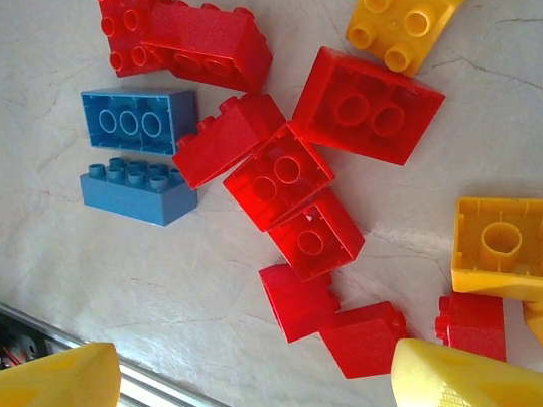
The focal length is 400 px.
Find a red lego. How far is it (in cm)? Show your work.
Position in the image: (359, 108)
Edge pixels: (304, 88), (422, 134)
Size in pixels = √((422 - 304)² + (134 - 88)²) = 127 px
Physical size ≈ 5.0 cm
Distance from the camera = focal length · physical size / size in pixels = 400 · 5.0 / 127 = 15.7 cm
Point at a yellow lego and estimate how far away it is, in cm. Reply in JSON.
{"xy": [406, 7], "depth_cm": 13.3}
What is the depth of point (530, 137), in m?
0.146
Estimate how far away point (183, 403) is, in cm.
33.3
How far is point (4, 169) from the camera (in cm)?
33.0
